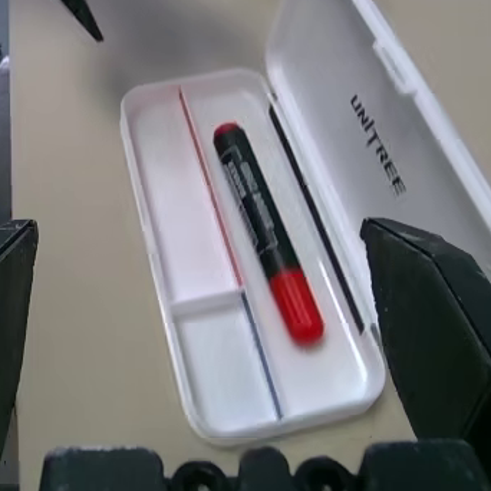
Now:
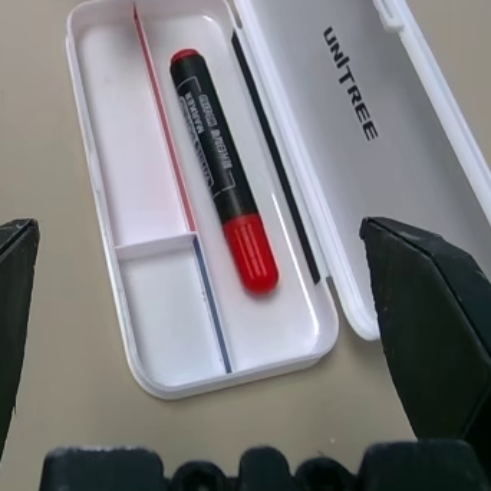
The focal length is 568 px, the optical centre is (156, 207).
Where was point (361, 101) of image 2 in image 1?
[388, 159]
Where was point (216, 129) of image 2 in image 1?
[257, 193]
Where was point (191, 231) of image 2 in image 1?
[239, 287]
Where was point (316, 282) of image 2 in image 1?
[361, 331]
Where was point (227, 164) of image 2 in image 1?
[269, 224]
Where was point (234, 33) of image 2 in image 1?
[271, 106]
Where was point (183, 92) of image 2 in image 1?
[225, 161]
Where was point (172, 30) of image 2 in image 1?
[215, 107]
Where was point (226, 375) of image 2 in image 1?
[277, 422]
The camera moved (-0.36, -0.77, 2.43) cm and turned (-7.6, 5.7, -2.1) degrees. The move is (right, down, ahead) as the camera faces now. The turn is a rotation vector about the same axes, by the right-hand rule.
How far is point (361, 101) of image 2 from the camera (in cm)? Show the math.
In image 1: (388, 159)
Lens distortion: small
Without the rotation = (388, 159) rotated by (7.6, -5.7, 2.1) degrees = (331, 92)
Disparity in x = 331 - 361 = -30 px
Pixels from centre = 331 - 156 = 175 px
Depth = (focal length × move right - pixels from centre × move ahead) / disparity = (568 × (-0.36) - 175 × 2.43) / (-30) = (-204.48 - 425.25) / (-30) = -629.73 / (-30) = 21.0 cm
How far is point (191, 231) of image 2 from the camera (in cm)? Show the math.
In image 1: (239, 287)
Lens distortion: small
Without the rotation = (239, 287) rotated by (7.6, -5.7, 2.1) degrees = (180, 213)
Disparity in y = 213 - 231 = -18 px
Pixels from centre = 213 - 207 = 6 px
Depth = (focal length × move down - pixels from centre × move ahead) / disparity = (568 × (-0.77) - 6 × 2.43) / (-18) = (-437.36 - 14.58) / (-18) = -451.94 / (-18) = 25.1 cm
